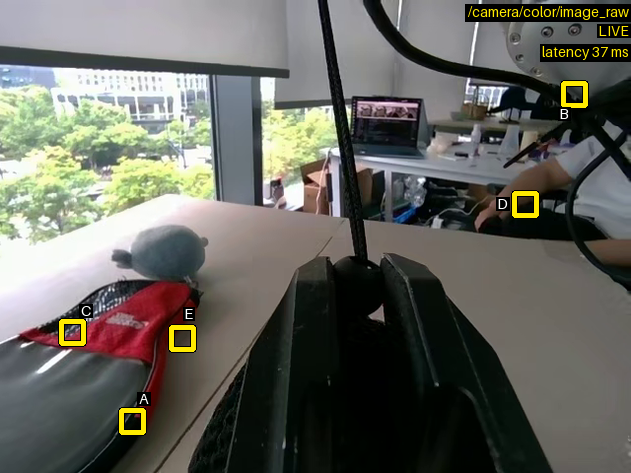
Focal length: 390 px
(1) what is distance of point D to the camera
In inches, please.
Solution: 36.4 inches
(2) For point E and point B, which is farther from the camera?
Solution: Point E
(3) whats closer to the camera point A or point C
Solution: Point A
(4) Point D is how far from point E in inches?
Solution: 33.7 inches
